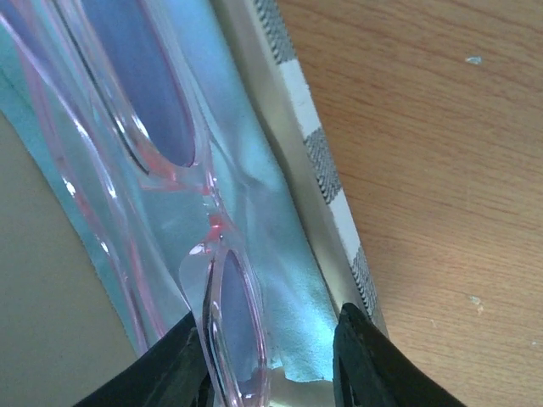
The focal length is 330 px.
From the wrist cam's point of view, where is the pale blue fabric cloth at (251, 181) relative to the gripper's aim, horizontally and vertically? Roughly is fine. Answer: 8 mm to the left and 30 mm up
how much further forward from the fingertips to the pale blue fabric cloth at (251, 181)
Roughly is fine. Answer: 26 mm
